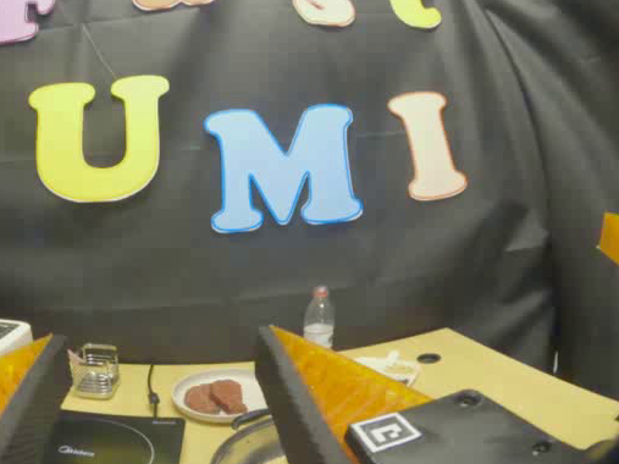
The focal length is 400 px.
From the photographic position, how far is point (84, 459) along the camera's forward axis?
0.398m

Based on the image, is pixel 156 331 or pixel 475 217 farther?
pixel 475 217

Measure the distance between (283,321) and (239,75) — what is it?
71.8 cm

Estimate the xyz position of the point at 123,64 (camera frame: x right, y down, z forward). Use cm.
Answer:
(-44.6, -48.3, 81.4)

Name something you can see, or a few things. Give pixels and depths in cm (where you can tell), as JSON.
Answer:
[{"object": "small wire basket", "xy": [97, 370]}, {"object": "plate", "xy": [188, 408], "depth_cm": 66.9}]

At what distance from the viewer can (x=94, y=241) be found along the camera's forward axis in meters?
0.811

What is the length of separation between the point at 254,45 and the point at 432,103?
0.552m

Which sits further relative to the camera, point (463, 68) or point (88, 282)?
point (463, 68)

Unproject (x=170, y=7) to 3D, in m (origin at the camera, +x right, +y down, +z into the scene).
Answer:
(-0.335, -0.697, 0.855)

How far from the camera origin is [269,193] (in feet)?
3.105

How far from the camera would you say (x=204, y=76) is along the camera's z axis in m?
0.885

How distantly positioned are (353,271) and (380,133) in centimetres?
41.1

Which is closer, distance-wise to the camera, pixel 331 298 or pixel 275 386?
pixel 275 386

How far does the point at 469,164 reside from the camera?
108.3 centimetres

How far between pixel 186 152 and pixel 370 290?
2.015 ft

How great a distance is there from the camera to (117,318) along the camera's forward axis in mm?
844

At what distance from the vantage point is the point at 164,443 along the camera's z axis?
1.589 ft

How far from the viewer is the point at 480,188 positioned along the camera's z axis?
1.088 metres
